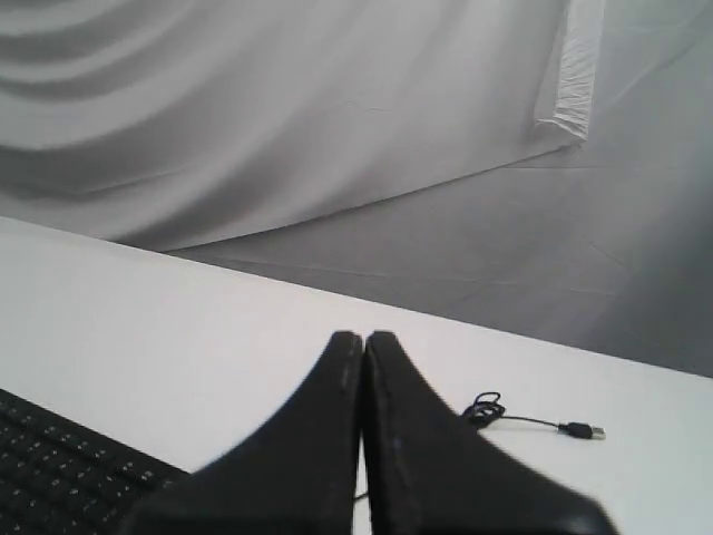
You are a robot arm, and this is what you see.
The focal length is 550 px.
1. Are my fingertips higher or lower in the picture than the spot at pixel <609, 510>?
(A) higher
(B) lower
A
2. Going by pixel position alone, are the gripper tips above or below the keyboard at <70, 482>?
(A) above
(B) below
A
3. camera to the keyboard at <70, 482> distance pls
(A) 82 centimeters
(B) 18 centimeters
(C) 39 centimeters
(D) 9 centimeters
C
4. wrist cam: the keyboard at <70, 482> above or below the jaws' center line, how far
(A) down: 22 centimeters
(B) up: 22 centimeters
A
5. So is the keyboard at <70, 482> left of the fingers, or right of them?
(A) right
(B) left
B
